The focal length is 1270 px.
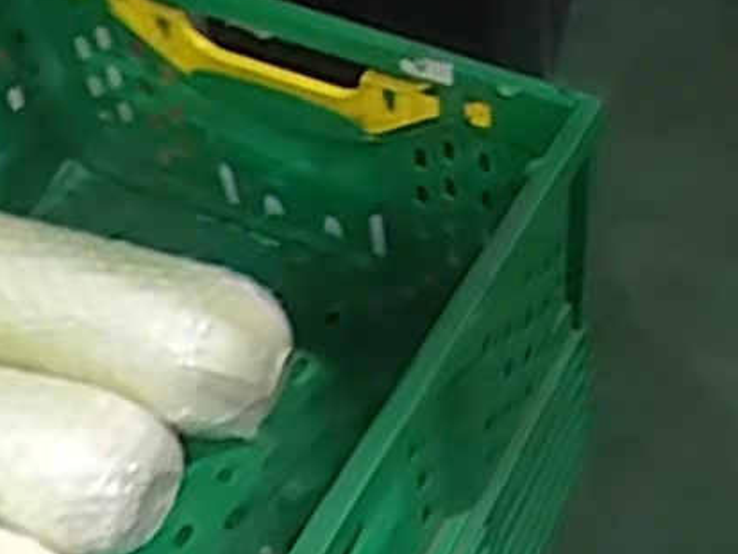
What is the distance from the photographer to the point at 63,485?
674 millimetres

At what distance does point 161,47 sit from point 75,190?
0.571ft

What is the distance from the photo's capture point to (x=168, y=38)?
769 mm

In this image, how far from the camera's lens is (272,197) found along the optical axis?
84.8 cm

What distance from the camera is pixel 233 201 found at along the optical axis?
0.864 metres

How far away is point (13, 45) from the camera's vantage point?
854 millimetres

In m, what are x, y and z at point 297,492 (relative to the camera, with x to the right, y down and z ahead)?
(-0.038, 0.123, 0.751)

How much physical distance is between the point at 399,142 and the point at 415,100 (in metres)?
0.041

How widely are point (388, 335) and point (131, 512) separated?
19.9cm

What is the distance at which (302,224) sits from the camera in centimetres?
85.1

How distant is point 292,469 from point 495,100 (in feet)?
0.815

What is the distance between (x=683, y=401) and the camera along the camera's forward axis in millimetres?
1539

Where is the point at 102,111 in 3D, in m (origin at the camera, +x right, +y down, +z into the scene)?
(-0.166, -0.107, 0.861)

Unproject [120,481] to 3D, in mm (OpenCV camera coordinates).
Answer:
(-121, 102, 676)

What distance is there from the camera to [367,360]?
31.51 inches

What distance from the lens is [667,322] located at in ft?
5.162

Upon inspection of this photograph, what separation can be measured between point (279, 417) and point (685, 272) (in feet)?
3.160
